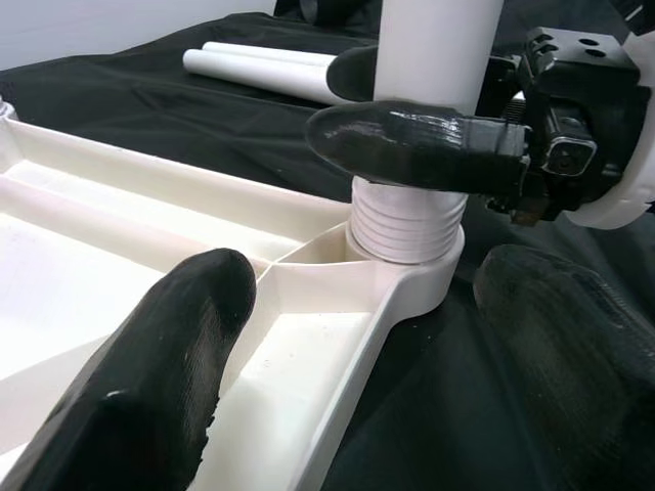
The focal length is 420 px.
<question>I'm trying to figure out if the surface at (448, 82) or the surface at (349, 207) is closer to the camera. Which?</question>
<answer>the surface at (448, 82)</answer>
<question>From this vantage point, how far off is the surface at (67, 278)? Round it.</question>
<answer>0.21 m</answer>
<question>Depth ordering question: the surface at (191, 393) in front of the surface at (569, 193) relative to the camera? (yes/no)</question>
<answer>yes</answer>
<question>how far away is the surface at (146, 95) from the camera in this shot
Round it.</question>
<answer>0.40 m</answer>
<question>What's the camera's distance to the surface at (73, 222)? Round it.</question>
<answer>0.22 m</answer>
